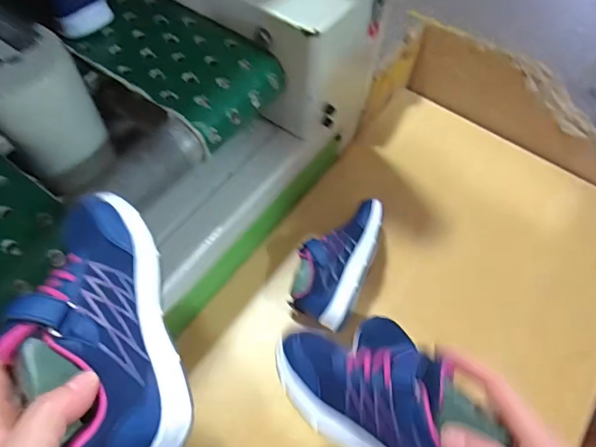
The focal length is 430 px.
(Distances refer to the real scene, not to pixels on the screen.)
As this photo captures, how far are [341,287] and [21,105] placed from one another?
396mm

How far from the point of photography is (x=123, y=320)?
0.274 metres

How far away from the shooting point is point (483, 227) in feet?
2.151

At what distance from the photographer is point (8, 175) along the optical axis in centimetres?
39.3

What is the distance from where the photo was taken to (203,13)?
0.517 metres

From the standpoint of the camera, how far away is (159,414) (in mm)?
256

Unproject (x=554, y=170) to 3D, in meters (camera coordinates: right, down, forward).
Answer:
(0.403, -0.084, 0.698)

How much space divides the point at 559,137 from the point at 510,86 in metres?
0.108

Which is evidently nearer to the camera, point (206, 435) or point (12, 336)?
point (12, 336)

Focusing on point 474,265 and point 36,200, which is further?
point 474,265

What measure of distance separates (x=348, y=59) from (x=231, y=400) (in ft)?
1.456

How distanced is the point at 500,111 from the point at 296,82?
392mm

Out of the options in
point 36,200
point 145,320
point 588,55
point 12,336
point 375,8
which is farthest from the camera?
point 588,55

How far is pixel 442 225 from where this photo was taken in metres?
0.666

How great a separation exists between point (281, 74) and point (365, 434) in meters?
0.378

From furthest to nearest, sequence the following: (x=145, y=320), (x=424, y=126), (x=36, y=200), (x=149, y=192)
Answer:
(x=424, y=126) → (x=149, y=192) → (x=36, y=200) → (x=145, y=320)

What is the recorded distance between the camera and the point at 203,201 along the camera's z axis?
53.6 cm

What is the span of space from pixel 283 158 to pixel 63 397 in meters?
0.403

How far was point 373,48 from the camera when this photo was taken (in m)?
0.601

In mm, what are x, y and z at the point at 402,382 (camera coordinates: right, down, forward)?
(75, 116, 317)

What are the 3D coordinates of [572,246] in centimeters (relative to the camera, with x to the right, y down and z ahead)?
(38.8, 3.2, 62.8)

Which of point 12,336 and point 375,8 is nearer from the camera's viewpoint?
point 12,336

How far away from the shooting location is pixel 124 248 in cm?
30.3
